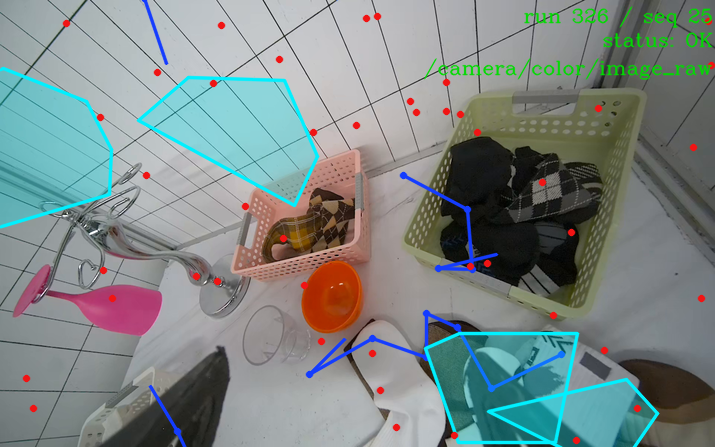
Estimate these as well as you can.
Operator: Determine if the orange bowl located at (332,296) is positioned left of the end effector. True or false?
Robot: true
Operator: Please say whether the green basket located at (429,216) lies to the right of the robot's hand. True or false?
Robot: true
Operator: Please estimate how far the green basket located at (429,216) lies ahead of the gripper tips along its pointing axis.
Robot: around 0.310 m
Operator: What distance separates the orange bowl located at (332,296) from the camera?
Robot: around 0.449 m
